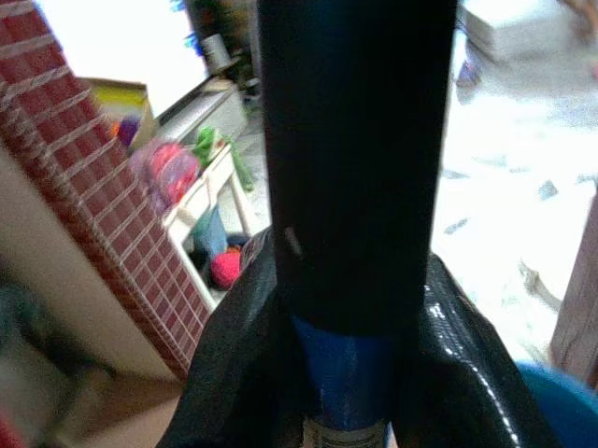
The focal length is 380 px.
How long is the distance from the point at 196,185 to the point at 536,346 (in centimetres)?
95.6

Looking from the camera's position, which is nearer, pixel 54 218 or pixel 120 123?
pixel 54 218

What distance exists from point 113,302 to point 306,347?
921 millimetres

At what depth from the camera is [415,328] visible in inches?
2.43

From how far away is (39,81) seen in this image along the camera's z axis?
25.18 inches

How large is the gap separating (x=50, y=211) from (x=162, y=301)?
30.7 cm

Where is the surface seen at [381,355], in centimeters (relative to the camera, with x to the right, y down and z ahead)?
(1.4, 2.2, 6.2)

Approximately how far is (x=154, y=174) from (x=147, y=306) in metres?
0.35

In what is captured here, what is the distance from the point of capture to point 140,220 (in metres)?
0.84

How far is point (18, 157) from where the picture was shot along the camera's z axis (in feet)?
2.12

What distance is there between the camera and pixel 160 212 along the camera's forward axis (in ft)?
3.23

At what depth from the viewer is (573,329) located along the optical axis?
0.75m

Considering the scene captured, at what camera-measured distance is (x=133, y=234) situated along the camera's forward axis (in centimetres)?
81.3

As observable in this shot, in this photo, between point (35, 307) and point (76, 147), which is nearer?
point (76, 147)

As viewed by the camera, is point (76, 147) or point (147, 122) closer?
point (76, 147)

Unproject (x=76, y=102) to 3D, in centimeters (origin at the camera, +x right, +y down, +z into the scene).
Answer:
(-40.8, -21.9, 69.9)

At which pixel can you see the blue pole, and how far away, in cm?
[348, 382], 6.4 cm

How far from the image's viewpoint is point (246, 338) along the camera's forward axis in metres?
0.06
